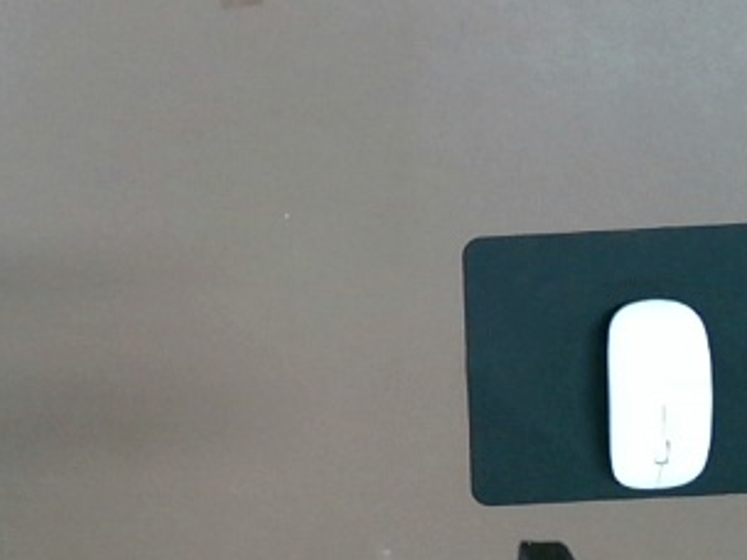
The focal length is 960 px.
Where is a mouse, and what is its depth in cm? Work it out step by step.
Location: (662, 357)
Edges: (659, 298), (659, 487)
Span in pixels = 487 - 298 = 189 px
Real span ≈ 11.2 cm
Depth = focal length × real span / span in pixels = 960 × 11.2 / 189 = 56.9 cm
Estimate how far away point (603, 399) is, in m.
0.559
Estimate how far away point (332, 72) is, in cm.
54.1
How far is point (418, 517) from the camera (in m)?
0.570
